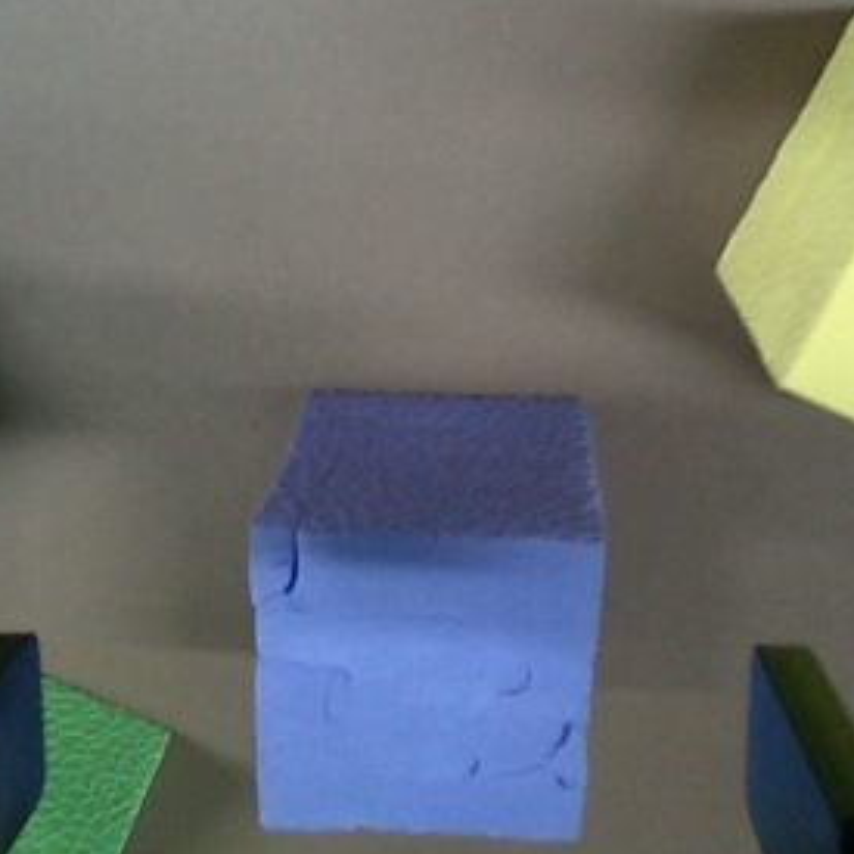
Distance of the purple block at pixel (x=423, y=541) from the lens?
20.2 centimeters or so.
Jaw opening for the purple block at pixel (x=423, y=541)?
About 5.8 centimeters.
